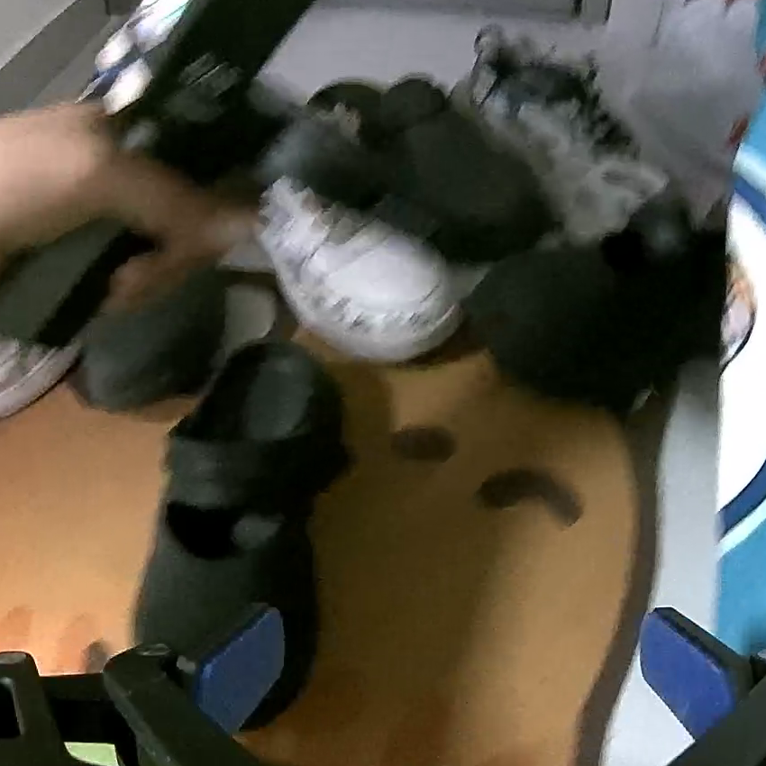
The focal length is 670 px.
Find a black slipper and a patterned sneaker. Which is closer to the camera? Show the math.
Black slipper: pixel (251, 460), depth ≈ 35.8 cm
Patterned sneaker: pixel (357, 280), depth ≈ 43.5 cm
Compare the depths: 35.8 < 43.5
Closer: black slipper
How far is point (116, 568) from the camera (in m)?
0.399
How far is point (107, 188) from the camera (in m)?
0.156
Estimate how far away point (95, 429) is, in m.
0.443
